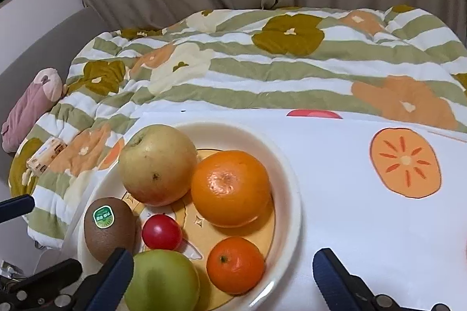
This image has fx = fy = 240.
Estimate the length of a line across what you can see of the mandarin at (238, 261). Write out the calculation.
True span ~ 3.7 cm
Endpoints: (214, 286), (255, 245)
Apparent span = sqrt((255 - 214)**2 + (286 - 245)**2) = 58 px
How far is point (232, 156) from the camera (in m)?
0.167
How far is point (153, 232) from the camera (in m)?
0.175
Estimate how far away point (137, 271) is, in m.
0.135
